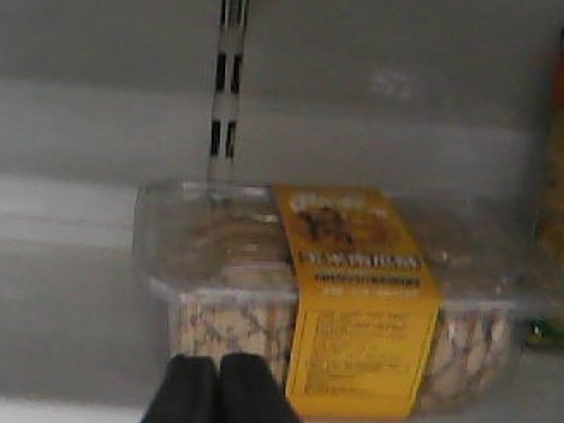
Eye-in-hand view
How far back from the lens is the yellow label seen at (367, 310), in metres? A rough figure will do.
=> 0.43
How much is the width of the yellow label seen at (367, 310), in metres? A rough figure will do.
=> 0.07
